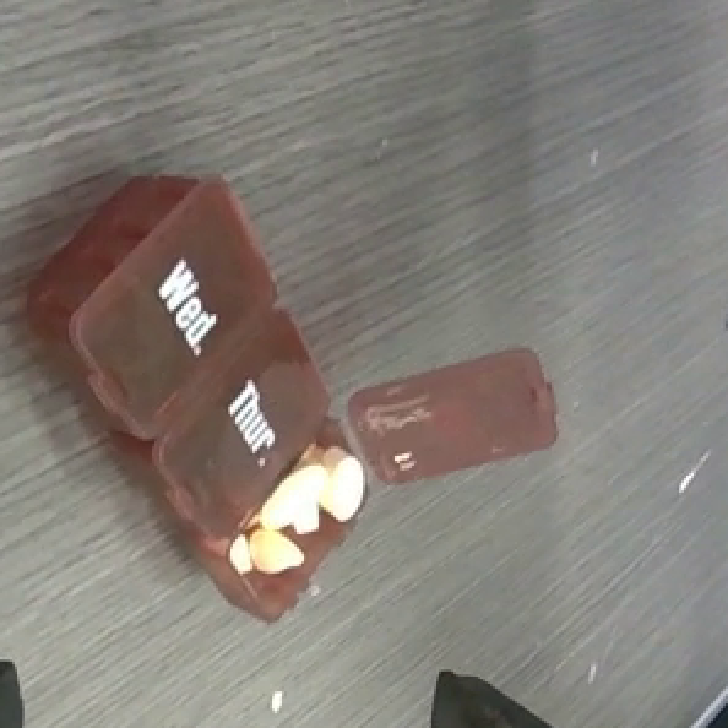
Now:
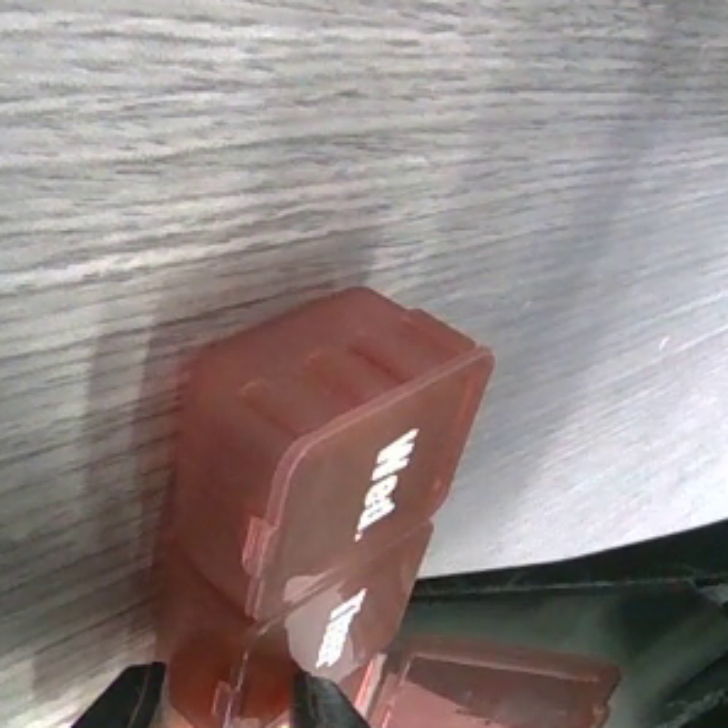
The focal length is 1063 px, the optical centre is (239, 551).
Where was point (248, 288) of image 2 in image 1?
[84, 167]
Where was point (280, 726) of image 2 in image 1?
[240, 490]
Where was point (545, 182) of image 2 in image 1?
[337, 38]
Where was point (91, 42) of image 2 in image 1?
out of view
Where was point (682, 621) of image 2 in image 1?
moved
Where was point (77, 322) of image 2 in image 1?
out of view
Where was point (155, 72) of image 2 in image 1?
out of view
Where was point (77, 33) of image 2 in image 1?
out of view
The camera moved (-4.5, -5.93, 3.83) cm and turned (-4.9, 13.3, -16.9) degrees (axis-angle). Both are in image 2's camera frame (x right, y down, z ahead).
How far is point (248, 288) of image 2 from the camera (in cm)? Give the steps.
Match in image 1: (84, 167)
Lens distortion: small
Corrected for the turn = (84, 167) rotated by (4.9, -13.3, 16.9) degrees = (-42, -31)
Shift in y = -31 - 288 = -319 px
Pixels from centre = -31 - 551 = -582 px
Depth = (focal length · move down - pixels from centre · move ahead) / shift = (1063 · (-5.93) - (-582) · 3.83) / (-319) = (-6303.59 - (-2229.06)) / (-319) = -4074.53 / (-319) = 12.8 cm
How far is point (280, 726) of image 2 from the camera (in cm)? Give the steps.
Match in image 1: (240, 490)
Lens distortion: small
Corrected for the turn = (240, 490) rotated by (4.9, -13.3, 16.9) degrees = (24, 362)
Shift in y = 362 - 726 = -364 px
Pixels from centre = 362 - 551 = -189 px
Depth = (focal length · move down - pixels from centre · move ahead) / shift = (1063 · (-5.93) - (-189) · 3.83) / (-364) = (-6303.59 - (-723.87)) / (-364) = -5579.72 / (-364) = 15.3 cm
